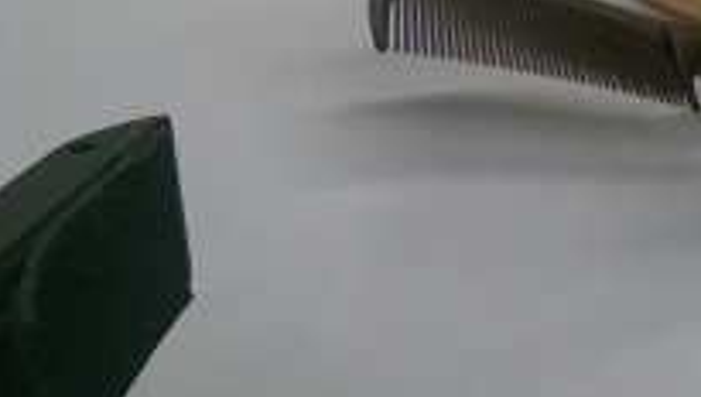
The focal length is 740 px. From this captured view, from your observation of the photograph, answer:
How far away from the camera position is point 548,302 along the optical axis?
19.1cm

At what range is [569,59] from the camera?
23.6 centimetres

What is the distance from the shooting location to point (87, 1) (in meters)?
0.307

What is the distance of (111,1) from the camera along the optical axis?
12.14 inches

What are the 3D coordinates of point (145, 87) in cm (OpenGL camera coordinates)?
(-6.8, 3.8, -26.1)

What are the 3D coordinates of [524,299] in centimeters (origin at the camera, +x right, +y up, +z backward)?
(4.6, -2.6, -19.2)

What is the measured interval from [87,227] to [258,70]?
205 mm

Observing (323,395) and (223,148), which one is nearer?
(323,395)

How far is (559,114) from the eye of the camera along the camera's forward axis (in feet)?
0.870

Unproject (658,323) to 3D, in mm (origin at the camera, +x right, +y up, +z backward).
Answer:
(80, -33, -187)

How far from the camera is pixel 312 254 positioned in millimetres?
202

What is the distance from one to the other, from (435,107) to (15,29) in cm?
15.5

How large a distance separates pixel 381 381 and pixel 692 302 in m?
0.089

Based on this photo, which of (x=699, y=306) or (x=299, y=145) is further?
(x=299, y=145)

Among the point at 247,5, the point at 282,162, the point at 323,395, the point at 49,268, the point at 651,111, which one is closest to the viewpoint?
the point at 49,268

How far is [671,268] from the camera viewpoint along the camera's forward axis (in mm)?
203

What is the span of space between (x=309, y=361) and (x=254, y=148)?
0.273ft

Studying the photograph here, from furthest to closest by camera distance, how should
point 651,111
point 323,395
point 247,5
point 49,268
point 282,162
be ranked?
1. point 247,5
2. point 651,111
3. point 282,162
4. point 323,395
5. point 49,268

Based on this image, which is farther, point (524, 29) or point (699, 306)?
point (524, 29)

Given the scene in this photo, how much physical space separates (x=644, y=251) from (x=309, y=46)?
0.496 feet

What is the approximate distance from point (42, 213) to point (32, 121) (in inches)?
7.25

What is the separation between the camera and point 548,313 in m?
0.188

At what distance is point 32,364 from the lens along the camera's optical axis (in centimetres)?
7.0
